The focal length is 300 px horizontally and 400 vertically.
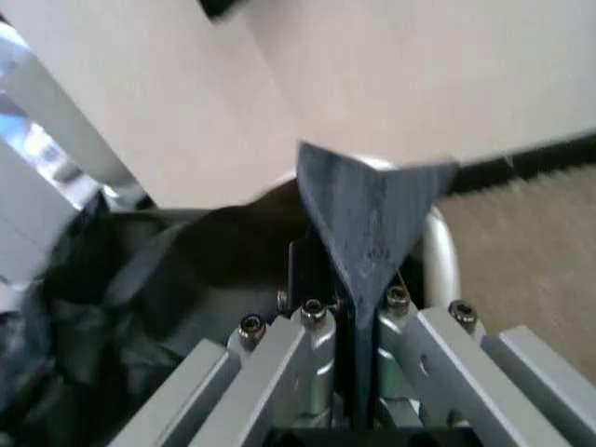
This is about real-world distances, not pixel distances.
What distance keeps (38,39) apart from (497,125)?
0.82 m

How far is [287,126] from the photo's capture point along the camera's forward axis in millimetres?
566

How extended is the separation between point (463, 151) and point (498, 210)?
0.10 metres

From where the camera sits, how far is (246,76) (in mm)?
520

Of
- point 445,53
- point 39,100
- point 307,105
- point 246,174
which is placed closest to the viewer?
point 445,53

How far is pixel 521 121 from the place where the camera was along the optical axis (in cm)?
48.0

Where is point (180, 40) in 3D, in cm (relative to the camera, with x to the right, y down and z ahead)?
(-19.3, -23.1, 50.1)

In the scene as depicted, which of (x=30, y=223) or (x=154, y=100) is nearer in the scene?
(x=154, y=100)

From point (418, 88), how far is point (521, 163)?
22.1 centimetres

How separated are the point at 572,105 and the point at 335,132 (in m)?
0.36

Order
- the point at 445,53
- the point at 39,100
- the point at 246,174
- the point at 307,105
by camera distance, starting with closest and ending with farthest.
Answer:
the point at 445,53 < the point at 307,105 < the point at 246,174 < the point at 39,100

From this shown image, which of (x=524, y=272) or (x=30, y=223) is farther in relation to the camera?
(x=30, y=223)

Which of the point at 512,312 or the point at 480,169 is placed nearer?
the point at 512,312

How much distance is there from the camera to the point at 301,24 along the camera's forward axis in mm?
451

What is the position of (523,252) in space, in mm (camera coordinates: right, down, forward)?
(363, 33, 476)

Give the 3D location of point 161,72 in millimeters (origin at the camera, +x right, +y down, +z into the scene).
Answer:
(-244, -208, 544)

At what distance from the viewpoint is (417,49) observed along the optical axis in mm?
442

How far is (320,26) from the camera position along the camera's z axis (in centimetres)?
44.7

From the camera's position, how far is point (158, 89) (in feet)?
1.86

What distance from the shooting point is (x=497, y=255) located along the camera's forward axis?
49.2cm

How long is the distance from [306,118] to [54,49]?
0.48m

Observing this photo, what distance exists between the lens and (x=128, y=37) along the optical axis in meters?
0.51

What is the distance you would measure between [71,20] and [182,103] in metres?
0.20
